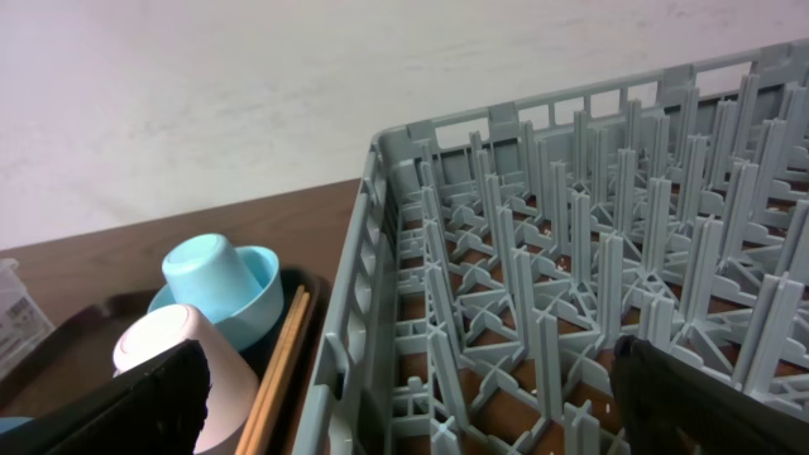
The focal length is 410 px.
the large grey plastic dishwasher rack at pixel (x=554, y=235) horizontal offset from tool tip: 14.0 cm right
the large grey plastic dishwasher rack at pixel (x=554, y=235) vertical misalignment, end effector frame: 9.4 cm down
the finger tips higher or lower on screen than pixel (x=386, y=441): higher
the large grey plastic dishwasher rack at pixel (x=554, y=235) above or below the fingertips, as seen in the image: above
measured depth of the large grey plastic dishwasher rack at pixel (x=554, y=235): 37.8 cm
